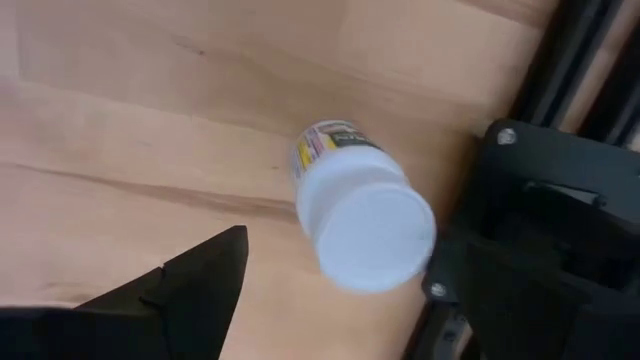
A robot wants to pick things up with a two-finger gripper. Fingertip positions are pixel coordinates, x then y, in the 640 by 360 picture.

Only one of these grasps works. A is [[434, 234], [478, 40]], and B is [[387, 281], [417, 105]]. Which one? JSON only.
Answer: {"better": "B", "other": "misses"}

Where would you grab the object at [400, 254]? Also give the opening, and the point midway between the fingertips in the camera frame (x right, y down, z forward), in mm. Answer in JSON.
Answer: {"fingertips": [[281, 240], [425, 160]], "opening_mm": 69, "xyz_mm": [15, 8, 136]}

